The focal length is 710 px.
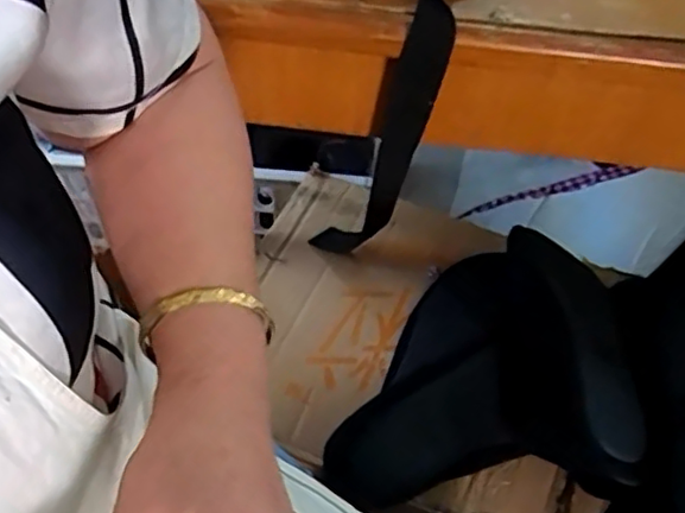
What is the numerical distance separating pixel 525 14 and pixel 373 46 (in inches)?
4.01

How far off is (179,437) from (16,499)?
0.06 m

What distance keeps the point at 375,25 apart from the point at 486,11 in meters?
0.07

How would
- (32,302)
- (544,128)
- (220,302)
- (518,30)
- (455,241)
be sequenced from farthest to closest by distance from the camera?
(455,241) → (544,128) → (518,30) → (220,302) → (32,302)

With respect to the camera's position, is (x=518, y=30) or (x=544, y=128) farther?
(x=544, y=128)

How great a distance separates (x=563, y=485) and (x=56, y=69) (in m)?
0.49

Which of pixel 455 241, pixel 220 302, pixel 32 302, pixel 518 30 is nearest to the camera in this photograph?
pixel 32 302

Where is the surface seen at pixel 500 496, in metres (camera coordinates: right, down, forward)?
(0.133, 0.202, 0.582)

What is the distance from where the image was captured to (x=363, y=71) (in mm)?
527

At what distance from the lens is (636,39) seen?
48.2 cm

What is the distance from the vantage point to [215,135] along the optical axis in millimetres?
353

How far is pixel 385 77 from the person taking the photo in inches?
20.61

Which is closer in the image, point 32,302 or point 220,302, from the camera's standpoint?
point 32,302

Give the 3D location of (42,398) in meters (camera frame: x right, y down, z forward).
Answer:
(-0.095, 0.045, 0.222)

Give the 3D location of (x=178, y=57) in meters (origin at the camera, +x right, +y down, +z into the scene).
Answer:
(-0.074, -0.089, 0.335)

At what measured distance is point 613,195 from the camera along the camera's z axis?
1.00 meters

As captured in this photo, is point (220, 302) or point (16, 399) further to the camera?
point (220, 302)

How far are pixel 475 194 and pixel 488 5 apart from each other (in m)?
0.68

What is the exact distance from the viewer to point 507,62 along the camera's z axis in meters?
0.49

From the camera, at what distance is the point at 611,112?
52.8 cm

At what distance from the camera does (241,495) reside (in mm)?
242

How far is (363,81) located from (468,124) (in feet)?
0.29

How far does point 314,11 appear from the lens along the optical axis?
1.614ft
